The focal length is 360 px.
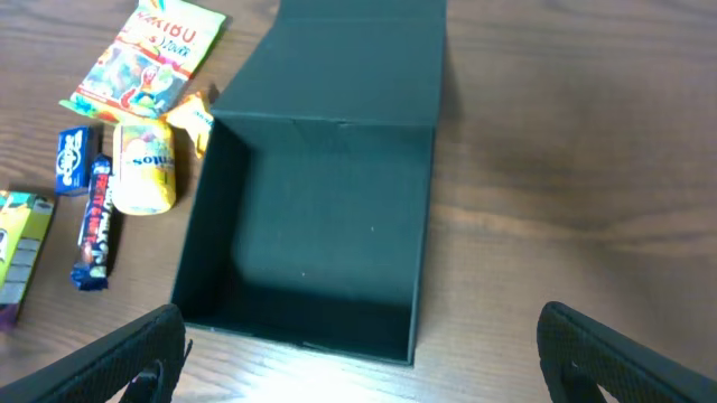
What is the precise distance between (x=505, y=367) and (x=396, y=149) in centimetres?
21.1

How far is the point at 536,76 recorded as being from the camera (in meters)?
0.366

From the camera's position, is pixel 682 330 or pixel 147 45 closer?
pixel 682 330

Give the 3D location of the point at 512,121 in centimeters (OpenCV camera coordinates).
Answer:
(15.6, -7.7, 35.9)

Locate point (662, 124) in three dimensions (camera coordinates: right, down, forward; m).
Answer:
(0.285, -0.069, 0.333)

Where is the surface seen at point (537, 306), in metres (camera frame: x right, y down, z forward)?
(0.158, 0.093, 0.314)

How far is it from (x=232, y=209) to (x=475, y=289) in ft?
0.802

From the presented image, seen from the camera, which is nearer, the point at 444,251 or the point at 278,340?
the point at 278,340

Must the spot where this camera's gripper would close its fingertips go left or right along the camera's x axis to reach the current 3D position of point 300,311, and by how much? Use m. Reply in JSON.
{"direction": "left", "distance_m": 0.052}

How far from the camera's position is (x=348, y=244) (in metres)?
0.354

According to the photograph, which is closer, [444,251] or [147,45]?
[444,251]

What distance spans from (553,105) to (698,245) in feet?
0.556

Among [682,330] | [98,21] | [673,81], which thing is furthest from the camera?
[98,21]

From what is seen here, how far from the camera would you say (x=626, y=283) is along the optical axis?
306mm

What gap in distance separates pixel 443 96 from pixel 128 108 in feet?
1.166

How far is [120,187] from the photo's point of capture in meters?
0.353

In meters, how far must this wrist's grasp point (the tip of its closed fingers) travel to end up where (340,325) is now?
0.256

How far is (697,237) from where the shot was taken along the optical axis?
1.002 feet

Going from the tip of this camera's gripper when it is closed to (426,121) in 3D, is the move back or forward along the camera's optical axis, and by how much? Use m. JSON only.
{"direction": "forward", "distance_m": 0.194}

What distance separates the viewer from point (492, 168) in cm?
35.1

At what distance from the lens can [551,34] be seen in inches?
14.76

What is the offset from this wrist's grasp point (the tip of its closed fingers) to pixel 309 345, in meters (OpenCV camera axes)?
(-0.033, 0.073, 0.174)

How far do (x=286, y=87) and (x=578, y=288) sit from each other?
31.6 centimetres

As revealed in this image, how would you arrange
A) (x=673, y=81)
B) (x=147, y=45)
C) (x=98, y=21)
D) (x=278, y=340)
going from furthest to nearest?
(x=98, y=21), (x=147, y=45), (x=673, y=81), (x=278, y=340)

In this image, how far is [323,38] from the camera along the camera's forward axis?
398 mm

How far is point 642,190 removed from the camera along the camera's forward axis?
1.056 feet

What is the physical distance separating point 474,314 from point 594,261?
114mm
